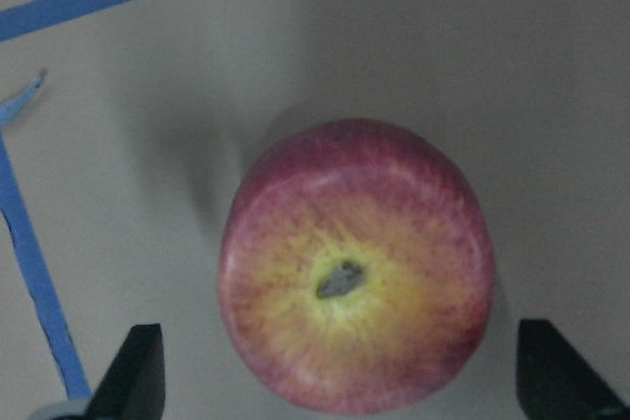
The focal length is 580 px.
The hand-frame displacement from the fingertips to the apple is 5 mm right, 21 mm up and 3 mm back.
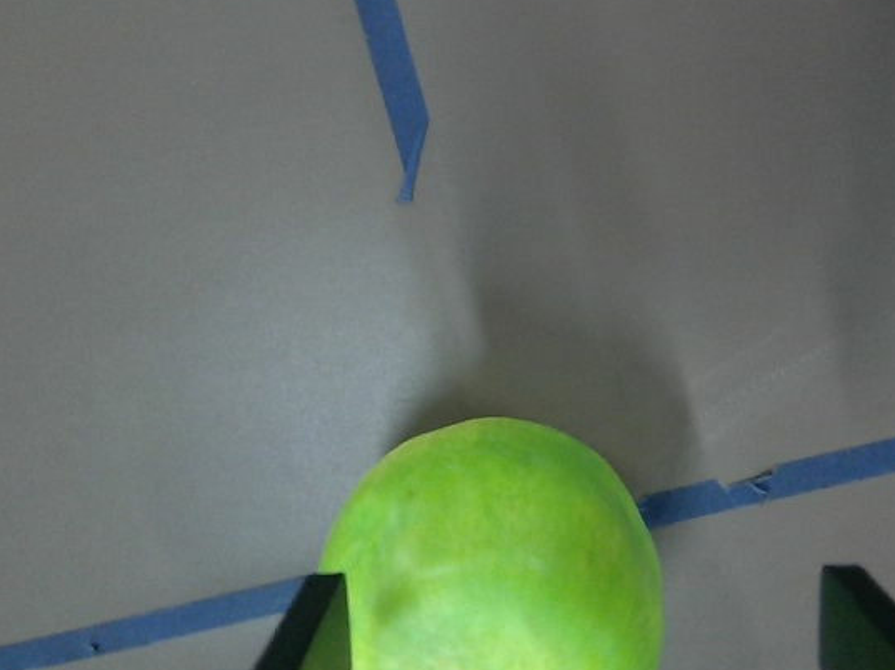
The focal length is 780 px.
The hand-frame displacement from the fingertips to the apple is 17 mm left, 8 mm up and 8 mm back.
